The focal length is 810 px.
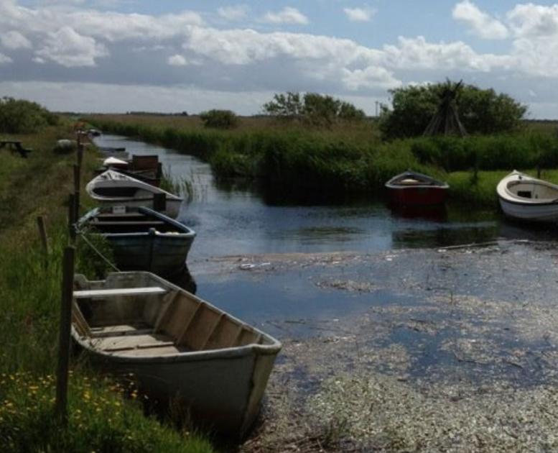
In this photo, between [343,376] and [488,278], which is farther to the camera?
[488,278]

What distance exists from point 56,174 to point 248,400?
24.6 metres

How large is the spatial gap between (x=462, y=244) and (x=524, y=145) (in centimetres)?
1508

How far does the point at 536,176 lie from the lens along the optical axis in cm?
3103

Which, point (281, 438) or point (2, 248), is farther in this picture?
point (2, 248)

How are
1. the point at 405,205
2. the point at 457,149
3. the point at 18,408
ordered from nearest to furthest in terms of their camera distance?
the point at 18,408
the point at 405,205
the point at 457,149

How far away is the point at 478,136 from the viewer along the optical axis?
38.6 metres

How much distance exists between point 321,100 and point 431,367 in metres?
45.8

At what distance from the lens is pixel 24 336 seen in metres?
8.09

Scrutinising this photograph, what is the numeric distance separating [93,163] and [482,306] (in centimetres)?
2633

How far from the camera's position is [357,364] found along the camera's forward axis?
10.6 meters

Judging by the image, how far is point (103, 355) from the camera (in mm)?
8188

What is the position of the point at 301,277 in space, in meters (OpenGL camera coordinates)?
(0.47, -1.06, -16.78)

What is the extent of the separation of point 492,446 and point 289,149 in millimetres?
31799

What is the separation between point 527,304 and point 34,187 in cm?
1858

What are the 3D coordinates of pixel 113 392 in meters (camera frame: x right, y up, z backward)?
(-1.49, -1.50, -7.33)

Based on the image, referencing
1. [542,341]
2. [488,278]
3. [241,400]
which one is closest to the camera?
[241,400]

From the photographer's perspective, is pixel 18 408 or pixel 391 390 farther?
pixel 391 390

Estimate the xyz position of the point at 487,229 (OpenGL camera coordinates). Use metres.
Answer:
(6.32, -0.08, -24.64)

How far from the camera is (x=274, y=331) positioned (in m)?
12.4

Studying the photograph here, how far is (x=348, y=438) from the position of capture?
26.7 ft

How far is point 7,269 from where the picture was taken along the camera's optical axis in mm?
11422

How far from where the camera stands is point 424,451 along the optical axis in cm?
793
